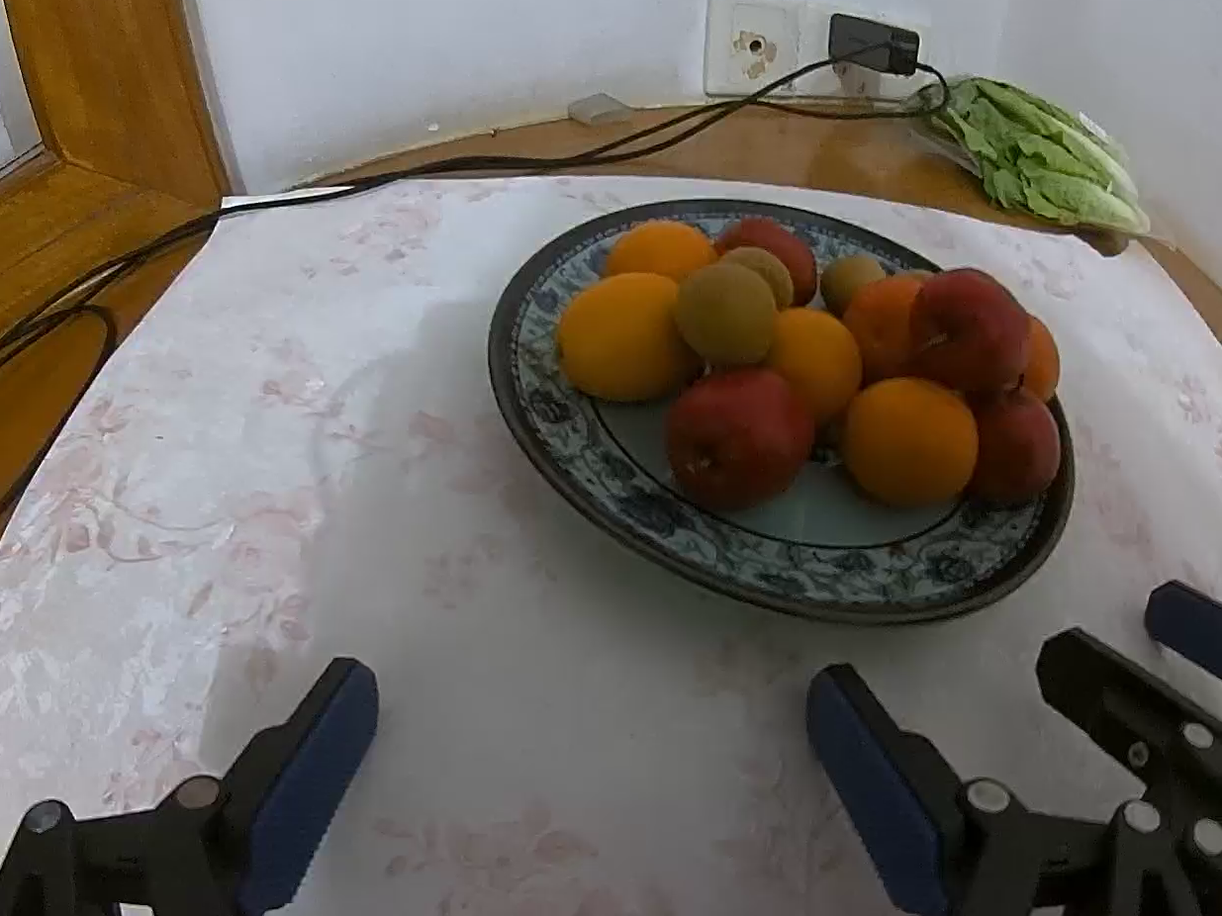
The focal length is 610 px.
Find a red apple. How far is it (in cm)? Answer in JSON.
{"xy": [738, 436], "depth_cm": 12.0}
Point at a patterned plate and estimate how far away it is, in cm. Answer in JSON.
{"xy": [820, 552], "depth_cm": 13.0}
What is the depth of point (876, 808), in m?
0.076
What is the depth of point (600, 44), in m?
0.313
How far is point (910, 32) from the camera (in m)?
0.302
